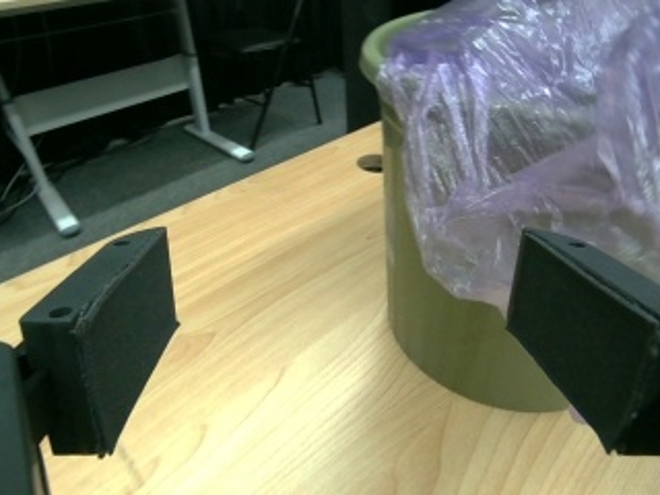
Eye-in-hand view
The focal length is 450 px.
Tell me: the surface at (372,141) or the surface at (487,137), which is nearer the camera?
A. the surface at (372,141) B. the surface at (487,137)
B
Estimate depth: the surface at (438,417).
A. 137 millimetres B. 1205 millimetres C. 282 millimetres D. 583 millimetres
C
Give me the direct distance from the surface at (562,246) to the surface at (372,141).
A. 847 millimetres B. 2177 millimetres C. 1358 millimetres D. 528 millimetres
D
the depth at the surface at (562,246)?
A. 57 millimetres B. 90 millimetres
B
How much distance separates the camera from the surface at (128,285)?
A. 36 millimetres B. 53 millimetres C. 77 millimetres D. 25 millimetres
C
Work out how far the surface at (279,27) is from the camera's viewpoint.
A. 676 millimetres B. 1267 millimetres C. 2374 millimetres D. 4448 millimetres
C
